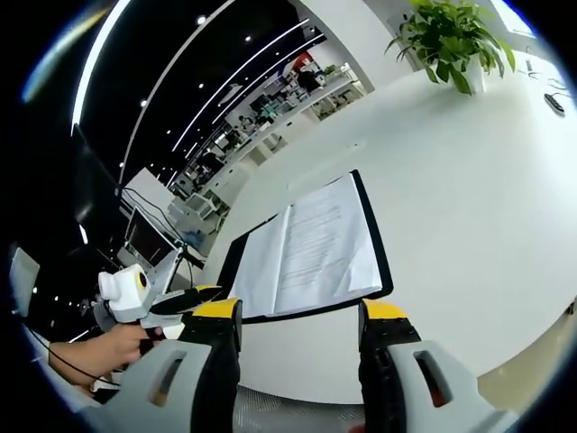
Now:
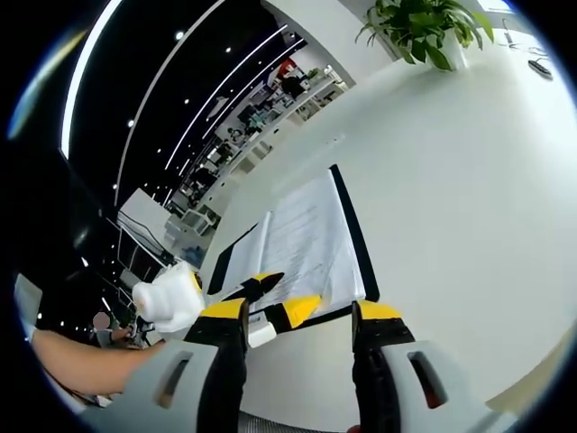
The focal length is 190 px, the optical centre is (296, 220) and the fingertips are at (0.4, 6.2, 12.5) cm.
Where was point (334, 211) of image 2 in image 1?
[355, 212]
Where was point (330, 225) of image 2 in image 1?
[352, 224]
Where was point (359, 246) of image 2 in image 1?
[377, 245]
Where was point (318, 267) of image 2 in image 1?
[340, 260]
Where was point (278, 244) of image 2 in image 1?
[300, 236]
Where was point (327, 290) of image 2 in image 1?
[346, 280]
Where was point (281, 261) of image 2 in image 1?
[304, 252]
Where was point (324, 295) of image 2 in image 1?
[342, 284]
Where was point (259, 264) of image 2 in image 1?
[280, 253]
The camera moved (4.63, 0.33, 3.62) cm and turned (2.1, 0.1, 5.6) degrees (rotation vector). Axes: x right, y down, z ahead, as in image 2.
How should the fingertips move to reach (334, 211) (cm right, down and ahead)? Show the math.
In image 1: (355, 212)
Lens distortion: too large to triangulate
Depth ≈ 30.1 cm
Right of the camera = (x - centre x) × depth / focal length = (334 - 296) × 30.1 / 190 = 6.0 cm
Down from the camera = (y - centre y) × depth / focal length = (211 - 220) × 30.1 / 190 = -1.4 cm
Offset = (right, down, depth) - fingertips = (6.0, -1.4, 30.1) - (0.4, 6.2, 12.5) = (5.6, -7.6, 17.6) cm
Between the fingers? no
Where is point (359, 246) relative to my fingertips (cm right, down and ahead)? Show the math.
In image 1: (377, 245)
Lens distortion: too large to triangulate
Depth ≈ 22.9 cm
Right of the camera ≈ 7.9 cm
Down from the camera ≈ 3.3 cm
Offset = (right, down, depth) - fingertips = (7.9, 3.3, 22.9) - (0.4, 6.2, 12.5) = (7.5, -2.9, 10.4) cm
Between the fingers? no
